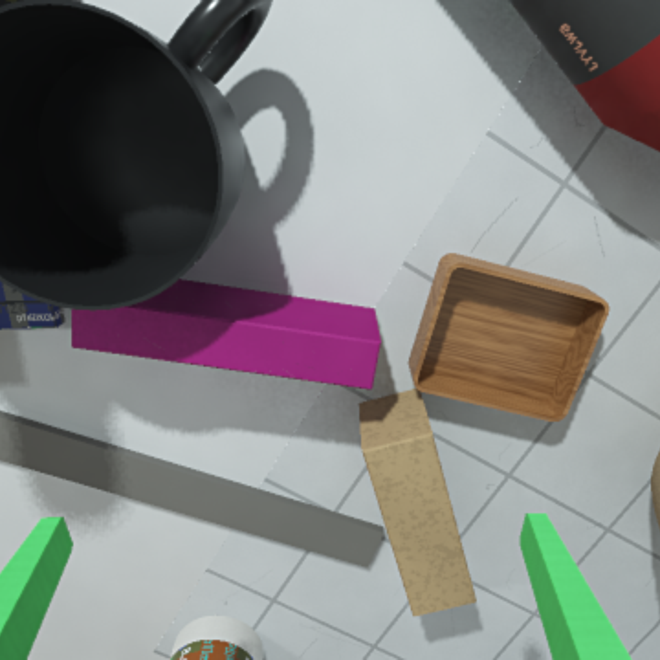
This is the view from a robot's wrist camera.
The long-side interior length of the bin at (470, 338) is 6.3 cm.
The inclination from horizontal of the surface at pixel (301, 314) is 90 deg.
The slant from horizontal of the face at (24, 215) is 86 deg.
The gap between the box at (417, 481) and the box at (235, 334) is 2.3 cm.
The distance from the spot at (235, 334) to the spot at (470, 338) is 10.2 cm.
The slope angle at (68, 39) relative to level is 86 deg.
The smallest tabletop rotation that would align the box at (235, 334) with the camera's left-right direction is 9 deg.
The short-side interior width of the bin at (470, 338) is 5.2 cm.
